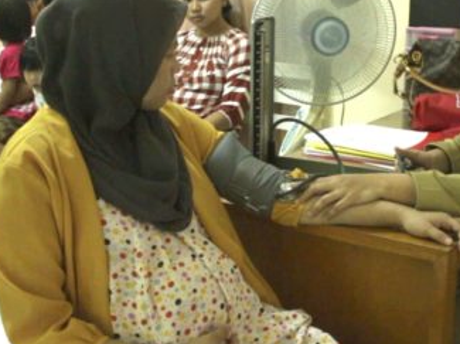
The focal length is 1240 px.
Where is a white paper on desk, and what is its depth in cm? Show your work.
Position in the image: (370, 138)
Edges: (305, 136), (423, 139)
Apparent span = sqrt((423 - 305)^2 + (139 - 136)^2) = 118 px
True span ≈ 25.8 cm
Distance from the camera = focal length * true span / apparent span = 1240 * 25.8 / 118 = 271.1 cm
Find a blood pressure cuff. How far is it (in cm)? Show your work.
Position in the image: (251, 177)
Edges: (208, 157), (296, 197)
Apparent span = sqrt((296 - 208)^2 + (197 - 157)^2) = 97 px
True span ≈ 18.1 cm
Distance from the camera = focal length * true span / apparent span = 1240 * 18.1 / 97 = 231.4 cm
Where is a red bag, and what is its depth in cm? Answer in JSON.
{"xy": [455, 112], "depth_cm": 296.4}
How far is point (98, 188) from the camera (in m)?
2.076
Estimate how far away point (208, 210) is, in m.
2.240
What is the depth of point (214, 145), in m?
2.364
